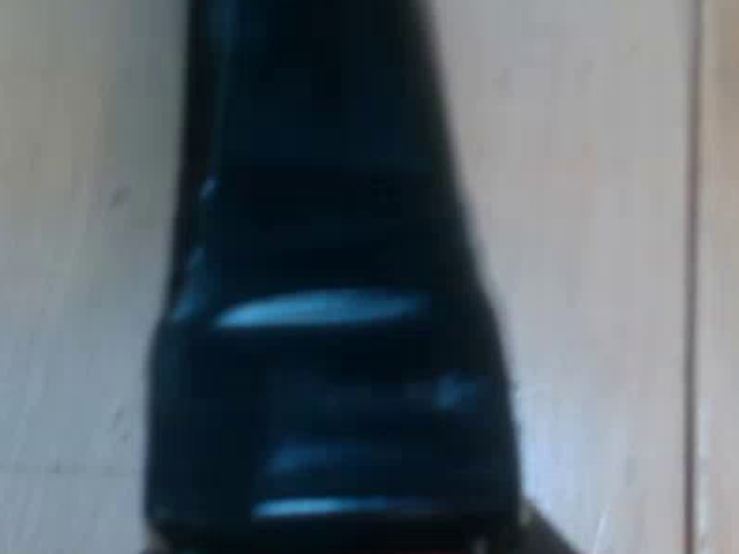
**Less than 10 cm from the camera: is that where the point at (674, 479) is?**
No

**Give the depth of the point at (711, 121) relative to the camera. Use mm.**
Around 257 mm.

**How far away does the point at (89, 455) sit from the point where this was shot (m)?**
Its depth is about 0.234 m.

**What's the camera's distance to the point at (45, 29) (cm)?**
Its depth is about 26.4 cm.

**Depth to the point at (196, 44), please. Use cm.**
It's about 26.2 cm away.

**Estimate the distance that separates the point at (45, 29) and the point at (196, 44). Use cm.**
3.6 cm

